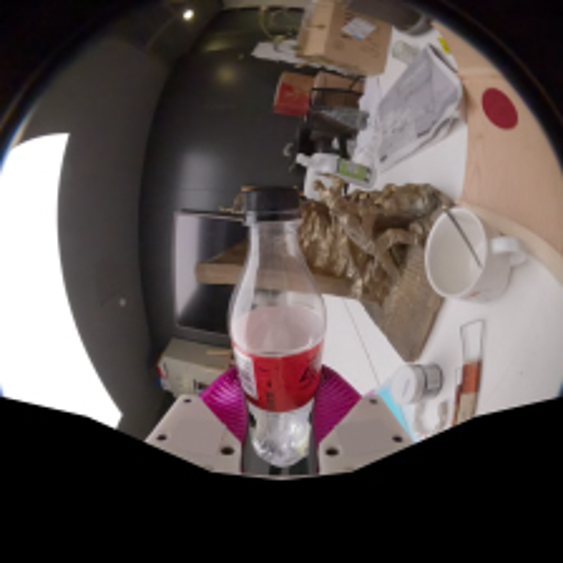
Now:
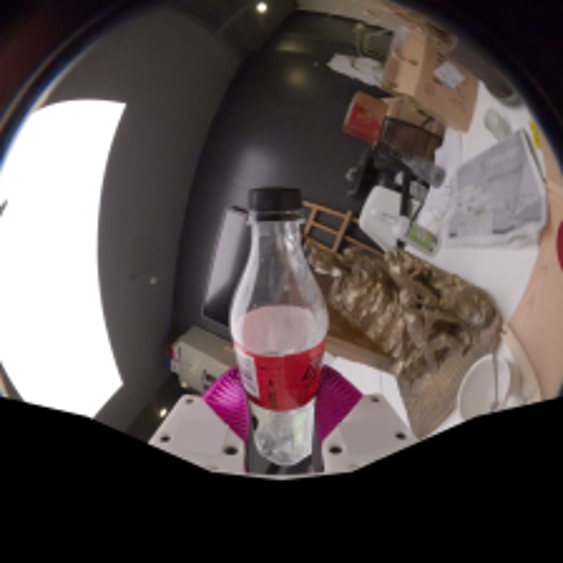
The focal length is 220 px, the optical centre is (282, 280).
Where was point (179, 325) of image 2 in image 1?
[158, 340]
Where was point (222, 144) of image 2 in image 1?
[161, 152]
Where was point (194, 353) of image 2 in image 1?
[180, 365]
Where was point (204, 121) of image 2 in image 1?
[142, 135]
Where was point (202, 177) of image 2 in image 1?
[148, 189]
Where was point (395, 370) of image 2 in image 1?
[356, 291]
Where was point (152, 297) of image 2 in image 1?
[125, 319]
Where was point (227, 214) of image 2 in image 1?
[178, 219]
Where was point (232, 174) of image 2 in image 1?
[175, 179]
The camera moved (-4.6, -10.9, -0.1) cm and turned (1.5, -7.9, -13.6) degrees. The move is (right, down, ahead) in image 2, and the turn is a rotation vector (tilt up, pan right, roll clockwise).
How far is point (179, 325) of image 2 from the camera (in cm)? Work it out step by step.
In image 1: (158, 340)
Lens distortion: too large to triangulate
Depth by eye ≈ 311.2 cm
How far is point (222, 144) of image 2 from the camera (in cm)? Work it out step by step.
In image 1: (161, 152)
Lens distortion: too large to triangulate
Depth by eye ≈ 208.3 cm
